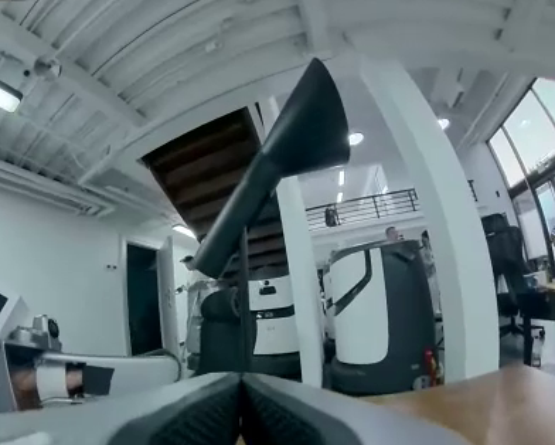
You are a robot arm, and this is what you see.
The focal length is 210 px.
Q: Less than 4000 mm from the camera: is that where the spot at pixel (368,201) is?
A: No
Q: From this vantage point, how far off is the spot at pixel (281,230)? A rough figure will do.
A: About 278 cm
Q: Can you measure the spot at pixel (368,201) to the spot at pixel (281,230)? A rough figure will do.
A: About 531 cm
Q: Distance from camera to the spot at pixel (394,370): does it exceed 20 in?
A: Yes
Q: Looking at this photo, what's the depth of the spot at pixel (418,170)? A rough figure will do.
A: About 117 cm
